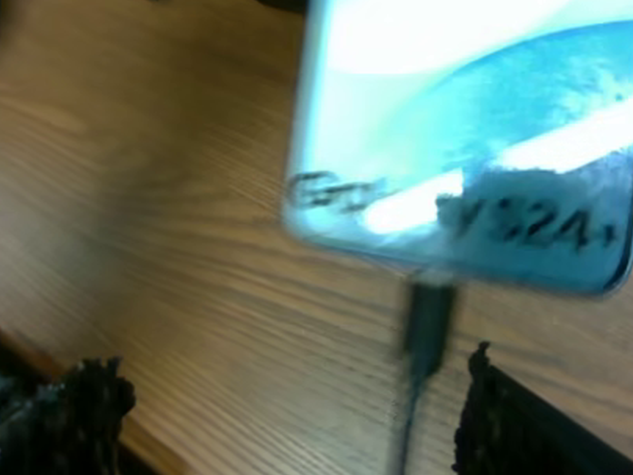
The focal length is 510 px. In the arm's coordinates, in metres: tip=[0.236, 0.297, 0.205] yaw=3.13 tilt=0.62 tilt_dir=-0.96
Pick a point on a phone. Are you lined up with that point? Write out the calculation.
Phone: pixel (488, 35)
Going straight down, the gripper lands at: (441, 285)
Gap right in the image ≈ 0.034 m
Gap up in the image ≈ 0.073 m
Image right, in the arm's axes = (cos(yaw), sin(yaw)) = (cos(3.13), sin(3.13)) = (-1.000, 0.012)
Image up, in the arm's axes = (-sin(yaw), cos(yaw)) = (-0.012, -1.000)
Move = gap right * image right + gap up * image up = 0.034 * (-1.000, 0.012) + 0.073 * (-0.012, -1.000) = (-0.035, -0.073) m
New position = tip + move = (0.236, 0.297) + (-0.035, -0.073) = (0.201, 0.224) m
Length of the move = sqrt((-0.035)^2 + (-0.073)^2) = 0.081 m
Lined up (within 0.02 m)? 0.081 >= 0.02, so no
